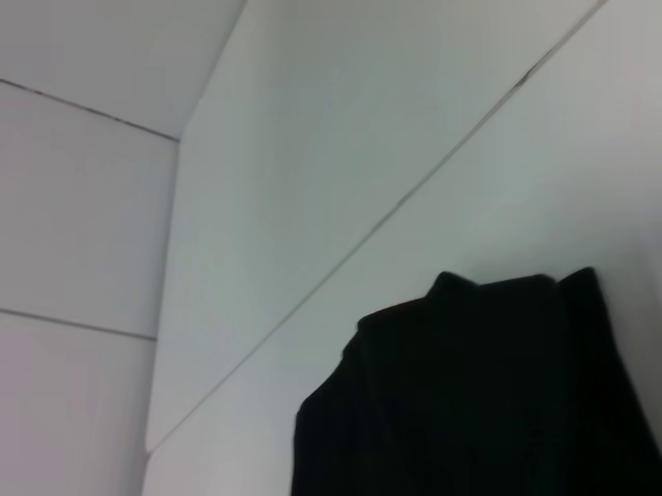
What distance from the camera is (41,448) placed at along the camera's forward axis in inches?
32.47

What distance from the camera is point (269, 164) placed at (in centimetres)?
68.9

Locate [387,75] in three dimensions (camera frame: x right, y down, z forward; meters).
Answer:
(0.039, -0.134, 0.487)

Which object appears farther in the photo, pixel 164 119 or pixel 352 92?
pixel 164 119

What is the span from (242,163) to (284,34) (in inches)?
6.44

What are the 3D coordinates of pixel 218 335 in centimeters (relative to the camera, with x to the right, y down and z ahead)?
(-13.3, 9.7, 70.4)

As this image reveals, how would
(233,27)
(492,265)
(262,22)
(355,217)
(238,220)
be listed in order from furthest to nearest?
(233,27)
(262,22)
(238,220)
(355,217)
(492,265)

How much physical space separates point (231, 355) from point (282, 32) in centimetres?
39.5

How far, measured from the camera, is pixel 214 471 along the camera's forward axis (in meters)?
0.613

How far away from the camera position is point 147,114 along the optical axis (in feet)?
3.701

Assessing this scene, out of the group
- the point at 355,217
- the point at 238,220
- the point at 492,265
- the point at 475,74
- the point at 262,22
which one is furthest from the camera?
the point at 262,22

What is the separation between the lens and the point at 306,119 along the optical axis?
622mm

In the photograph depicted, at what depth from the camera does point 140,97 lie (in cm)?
109.7

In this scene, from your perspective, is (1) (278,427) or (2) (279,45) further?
(2) (279,45)

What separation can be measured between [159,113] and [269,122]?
18.82 inches

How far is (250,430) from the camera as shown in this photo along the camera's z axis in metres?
0.557

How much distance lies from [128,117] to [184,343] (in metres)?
0.504

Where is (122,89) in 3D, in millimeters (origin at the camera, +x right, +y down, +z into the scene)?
(-367, -274, 1078)

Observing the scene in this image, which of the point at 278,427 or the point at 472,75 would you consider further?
the point at 278,427

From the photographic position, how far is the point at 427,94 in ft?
1.393

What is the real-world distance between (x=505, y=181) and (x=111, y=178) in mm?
876

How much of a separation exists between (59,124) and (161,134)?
17.5cm

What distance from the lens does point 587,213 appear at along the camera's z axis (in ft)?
0.912
